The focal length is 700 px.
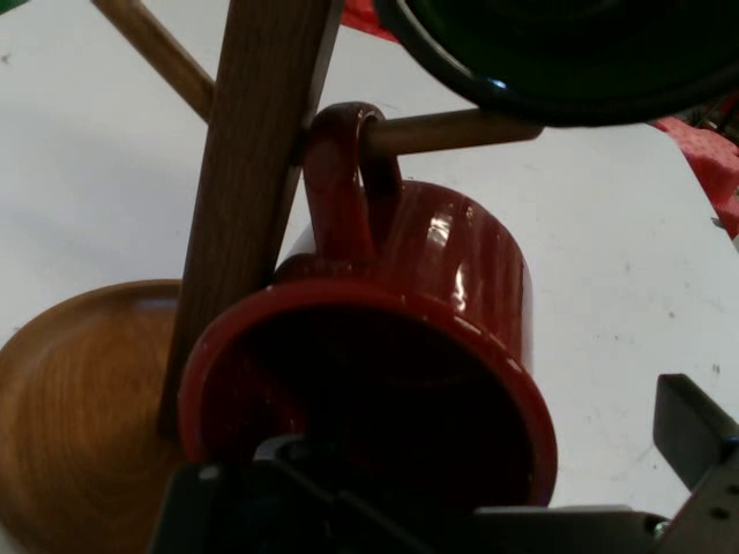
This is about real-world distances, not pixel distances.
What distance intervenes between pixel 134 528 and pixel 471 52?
0.605ft

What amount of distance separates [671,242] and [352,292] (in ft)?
1.454

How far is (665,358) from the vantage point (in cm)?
41.6

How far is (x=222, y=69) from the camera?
0.586 ft

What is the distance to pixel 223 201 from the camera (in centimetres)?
19.9

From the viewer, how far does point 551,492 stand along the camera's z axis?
0.178 metres

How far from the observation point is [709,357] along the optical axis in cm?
43.1

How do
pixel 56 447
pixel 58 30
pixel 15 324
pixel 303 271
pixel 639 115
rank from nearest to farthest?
pixel 639 115 → pixel 303 271 → pixel 56 447 → pixel 15 324 → pixel 58 30

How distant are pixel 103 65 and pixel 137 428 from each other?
13.49 inches

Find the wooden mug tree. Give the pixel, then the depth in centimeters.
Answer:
[248,173], 19.2 centimeters

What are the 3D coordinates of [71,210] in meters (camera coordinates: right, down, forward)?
(-0.157, -0.035, 0.370)

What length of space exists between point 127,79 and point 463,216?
0.374 m

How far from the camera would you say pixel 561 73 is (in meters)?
0.135

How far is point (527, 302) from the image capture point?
0.213 meters

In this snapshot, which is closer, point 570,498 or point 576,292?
point 570,498

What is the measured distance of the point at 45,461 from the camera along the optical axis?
0.240 metres

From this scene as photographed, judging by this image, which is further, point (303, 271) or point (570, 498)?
point (570, 498)

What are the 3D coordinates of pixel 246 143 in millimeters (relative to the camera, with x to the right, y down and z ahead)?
(-33, -36, 187)

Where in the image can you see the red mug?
(381,347)
